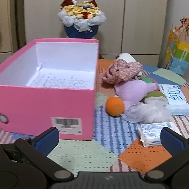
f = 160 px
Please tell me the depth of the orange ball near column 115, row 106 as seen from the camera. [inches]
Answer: Estimated at 12.8 in.
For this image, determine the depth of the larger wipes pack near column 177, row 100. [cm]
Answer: It's 37.5 cm away.
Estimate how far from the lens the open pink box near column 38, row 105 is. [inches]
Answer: About 8.9 in.
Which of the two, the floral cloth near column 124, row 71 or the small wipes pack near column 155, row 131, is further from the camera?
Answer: Farther: the floral cloth
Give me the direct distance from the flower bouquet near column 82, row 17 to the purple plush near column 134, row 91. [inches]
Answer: About 22.4 in.
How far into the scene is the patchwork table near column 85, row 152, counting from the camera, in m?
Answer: It's about 0.252 m away.
